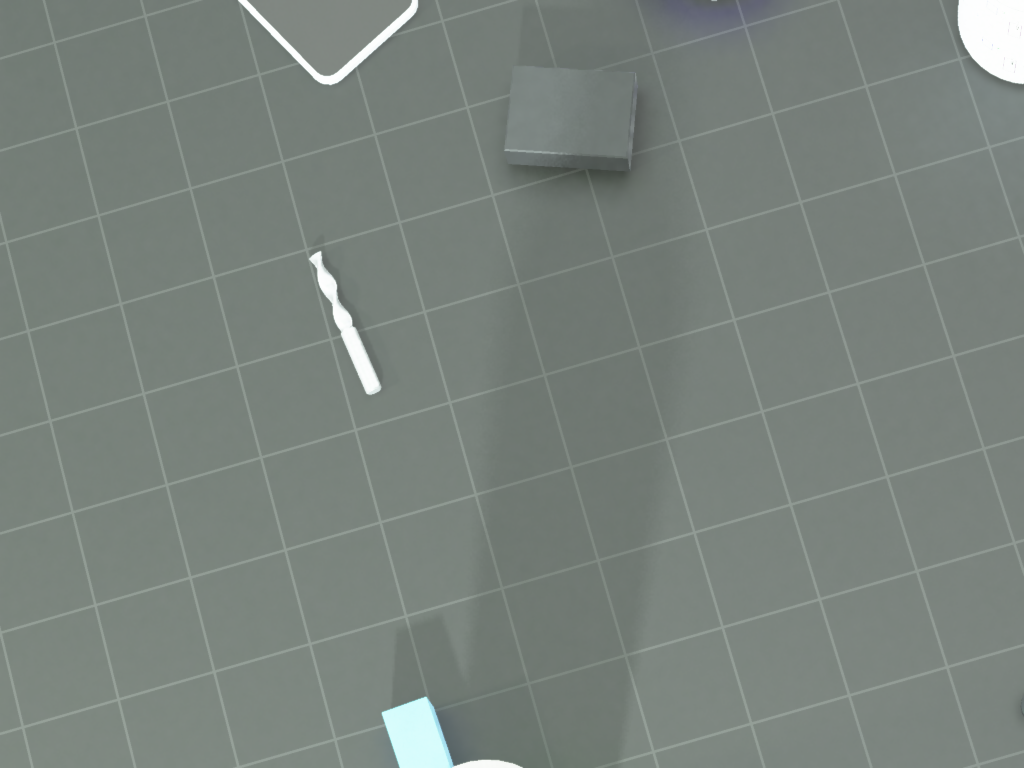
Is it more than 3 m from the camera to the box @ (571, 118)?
no
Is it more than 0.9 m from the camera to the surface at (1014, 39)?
yes
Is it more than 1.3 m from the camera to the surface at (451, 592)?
yes
